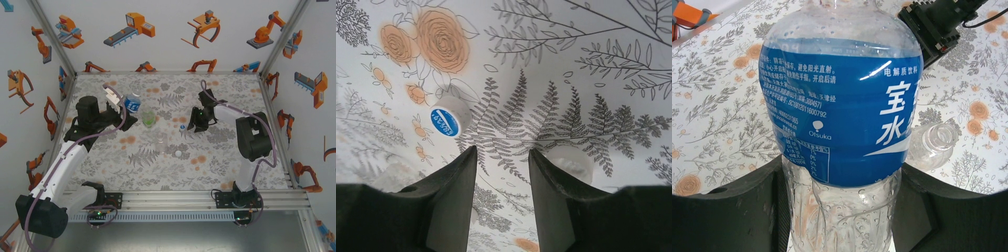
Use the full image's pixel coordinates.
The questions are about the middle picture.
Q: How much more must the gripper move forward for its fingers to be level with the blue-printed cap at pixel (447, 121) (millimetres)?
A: 17 millimetres
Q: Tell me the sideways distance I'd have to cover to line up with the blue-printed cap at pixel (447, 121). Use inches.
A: left by 1.6 inches
